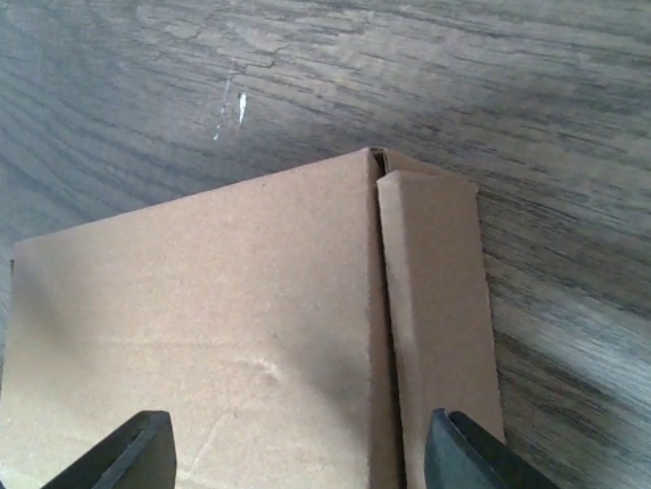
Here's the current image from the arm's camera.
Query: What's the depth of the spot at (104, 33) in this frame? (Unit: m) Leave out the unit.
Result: 0.251
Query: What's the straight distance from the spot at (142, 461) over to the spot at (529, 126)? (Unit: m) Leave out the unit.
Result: 0.123
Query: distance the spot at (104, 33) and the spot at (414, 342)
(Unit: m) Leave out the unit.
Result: 0.230
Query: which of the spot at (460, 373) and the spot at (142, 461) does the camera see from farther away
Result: spot at (460, 373)
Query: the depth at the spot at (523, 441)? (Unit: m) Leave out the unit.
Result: 0.145
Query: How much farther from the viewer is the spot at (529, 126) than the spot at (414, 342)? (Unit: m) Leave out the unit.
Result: 0.036
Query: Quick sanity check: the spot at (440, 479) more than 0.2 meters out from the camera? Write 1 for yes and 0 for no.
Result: 0
